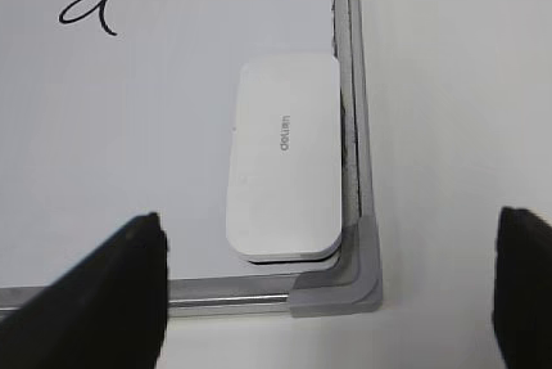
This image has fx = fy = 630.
**Question:** How far to the left or right of where the gripper is pointing is the eraser? Report lengths in metres. Tell me briefly.
**Answer:** For the eraser: 0.019 metres to the left.

**Question:** how far away is the eraser from the camera in this shot
Report lengths in metres. Tell me briefly.
**Answer:** About 0.350 metres.

